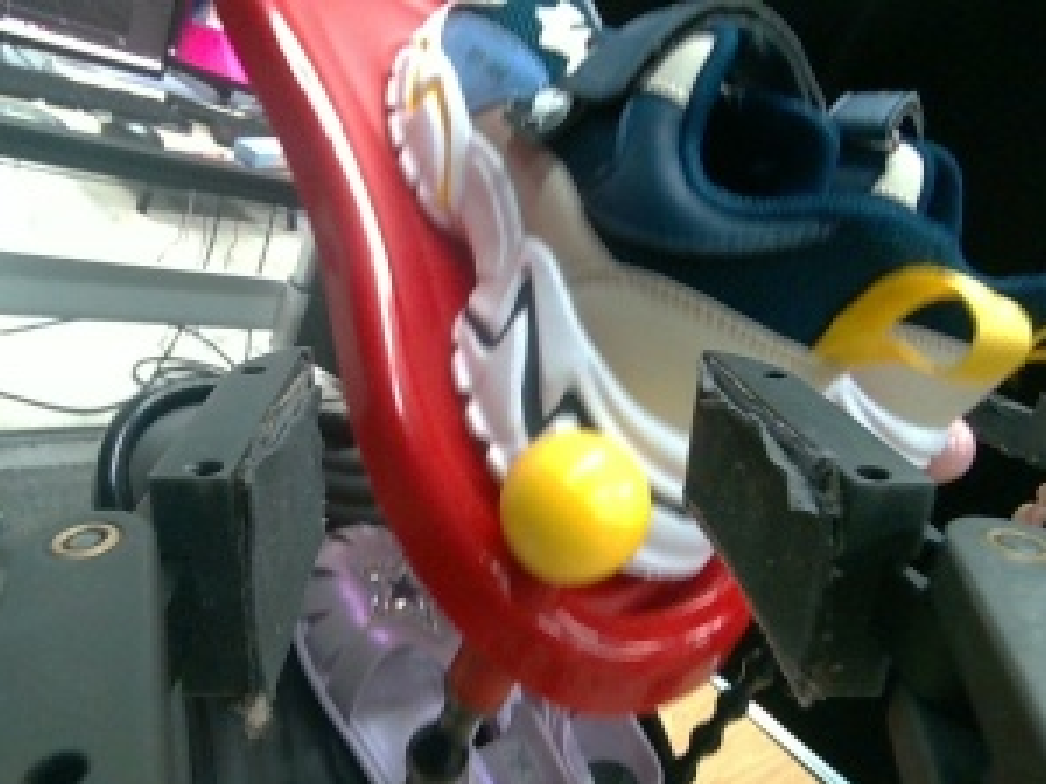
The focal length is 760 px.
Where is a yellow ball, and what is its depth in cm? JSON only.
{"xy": [575, 495], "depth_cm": 15.1}
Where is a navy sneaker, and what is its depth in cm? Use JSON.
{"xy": [690, 215], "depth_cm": 16.1}
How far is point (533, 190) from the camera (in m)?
0.201
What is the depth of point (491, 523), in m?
0.174
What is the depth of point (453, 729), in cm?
18.6
